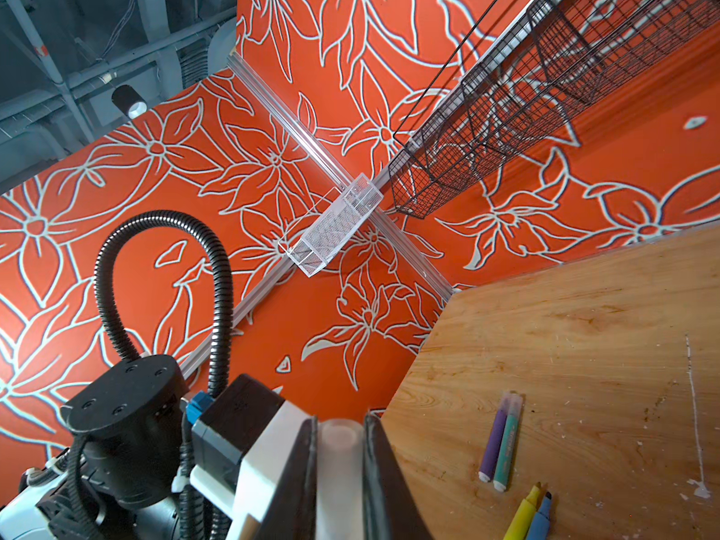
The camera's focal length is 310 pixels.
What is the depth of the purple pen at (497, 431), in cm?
44.1
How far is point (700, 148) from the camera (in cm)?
42.8
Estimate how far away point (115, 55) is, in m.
2.222
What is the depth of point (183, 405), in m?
0.186
